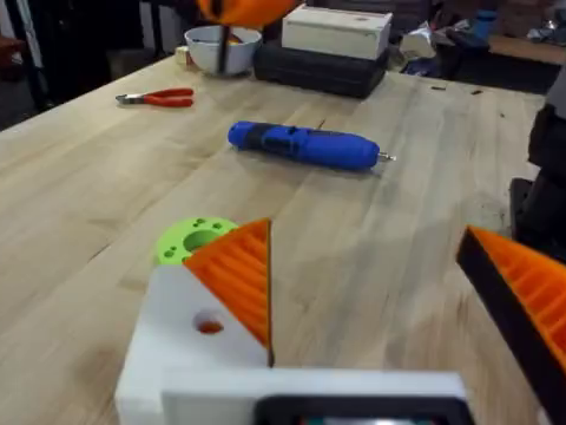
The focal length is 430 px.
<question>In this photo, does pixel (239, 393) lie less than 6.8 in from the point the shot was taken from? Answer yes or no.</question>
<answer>Yes.</answer>
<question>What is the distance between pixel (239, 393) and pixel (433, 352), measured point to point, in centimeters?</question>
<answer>My estimate is 28.8 cm.</answer>
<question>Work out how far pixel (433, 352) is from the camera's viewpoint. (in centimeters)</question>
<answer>34.7 cm, roughly.</answer>
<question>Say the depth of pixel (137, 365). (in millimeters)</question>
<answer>Pixel (137, 365) sits about 120 mm away.</answer>
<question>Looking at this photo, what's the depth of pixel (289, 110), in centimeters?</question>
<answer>About 74.1 cm.</answer>
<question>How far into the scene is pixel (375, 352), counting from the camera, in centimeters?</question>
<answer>It's 34.4 cm away.</answer>
